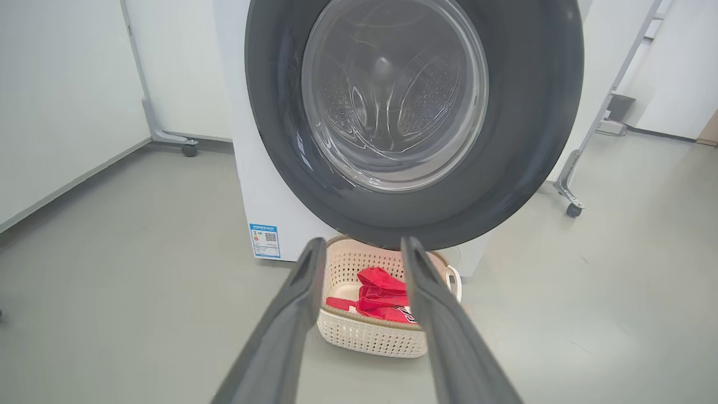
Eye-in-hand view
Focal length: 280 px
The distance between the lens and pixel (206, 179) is 951 millimetres.
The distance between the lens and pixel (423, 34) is 463 millimetres.
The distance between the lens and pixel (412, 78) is 513 millimetres.
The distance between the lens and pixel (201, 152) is 1106 millimetres.
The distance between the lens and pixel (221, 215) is 808 millimetres.
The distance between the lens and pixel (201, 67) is 929 millimetres.
